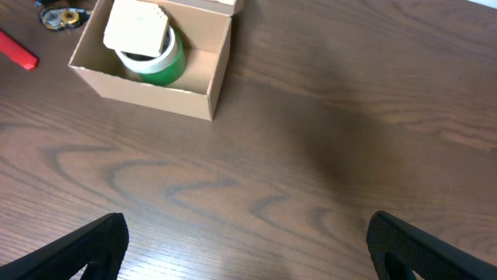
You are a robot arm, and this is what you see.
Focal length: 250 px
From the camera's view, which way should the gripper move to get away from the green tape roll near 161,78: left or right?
Right
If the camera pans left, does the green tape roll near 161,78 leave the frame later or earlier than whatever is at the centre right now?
Later
